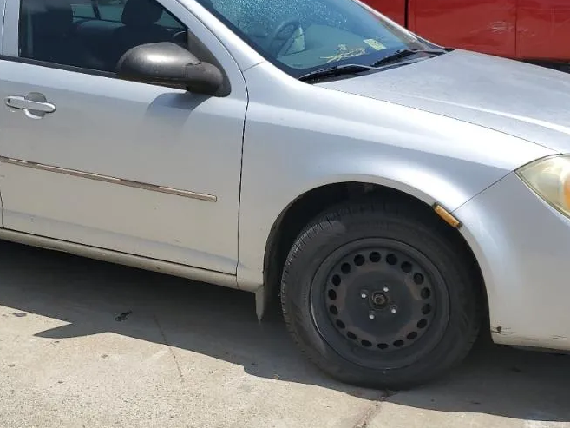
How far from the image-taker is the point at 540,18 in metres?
8.56

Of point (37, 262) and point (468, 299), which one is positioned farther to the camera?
point (37, 262)

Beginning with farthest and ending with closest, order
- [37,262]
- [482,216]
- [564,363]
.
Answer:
[37,262] > [564,363] > [482,216]

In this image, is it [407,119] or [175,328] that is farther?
[175,328]

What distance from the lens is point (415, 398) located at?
134 inches

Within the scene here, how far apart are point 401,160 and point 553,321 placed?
75 cm

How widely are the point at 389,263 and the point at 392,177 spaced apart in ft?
1.12

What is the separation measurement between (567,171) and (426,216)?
1.65ft

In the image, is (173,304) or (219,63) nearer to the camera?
(219,63)

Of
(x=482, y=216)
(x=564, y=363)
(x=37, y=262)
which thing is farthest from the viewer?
(x=37, y=262)

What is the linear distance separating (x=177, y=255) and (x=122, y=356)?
471mm

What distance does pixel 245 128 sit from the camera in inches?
135

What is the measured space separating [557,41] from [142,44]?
5894 millimetres

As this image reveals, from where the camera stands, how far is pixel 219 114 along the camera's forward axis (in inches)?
136

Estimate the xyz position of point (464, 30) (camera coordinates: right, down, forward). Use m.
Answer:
(1.76, -1.80, 8.89)

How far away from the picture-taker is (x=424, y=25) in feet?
29.5

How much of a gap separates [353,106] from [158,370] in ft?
4.24

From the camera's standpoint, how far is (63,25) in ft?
12.8

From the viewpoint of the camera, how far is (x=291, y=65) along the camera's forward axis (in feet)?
11.7

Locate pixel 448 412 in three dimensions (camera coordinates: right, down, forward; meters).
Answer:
(0.58, 0.71, 3.33)

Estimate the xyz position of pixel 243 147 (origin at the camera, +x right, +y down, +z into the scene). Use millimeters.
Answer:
(-159, -254, 3423)

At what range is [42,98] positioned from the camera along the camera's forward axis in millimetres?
3808

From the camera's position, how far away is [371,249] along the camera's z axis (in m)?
3.33
